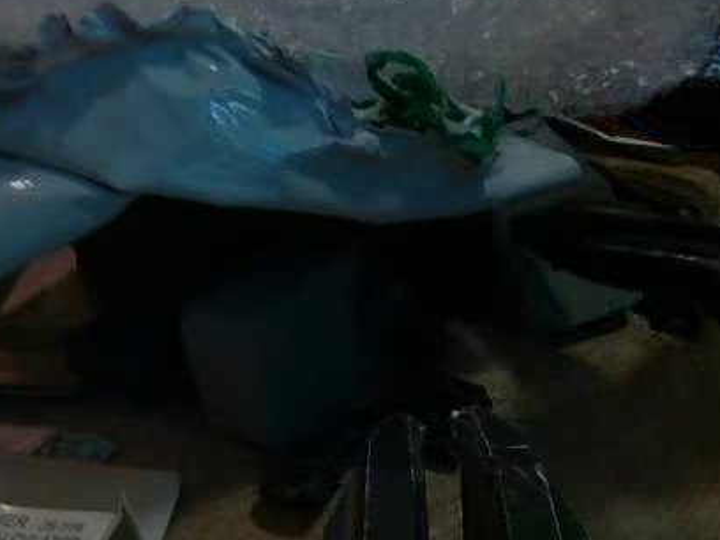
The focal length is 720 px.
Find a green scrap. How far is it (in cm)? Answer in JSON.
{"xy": [412, 103], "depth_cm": 20.3}
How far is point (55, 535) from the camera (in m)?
0.20
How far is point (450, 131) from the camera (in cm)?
20.4
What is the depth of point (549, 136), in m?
0.24
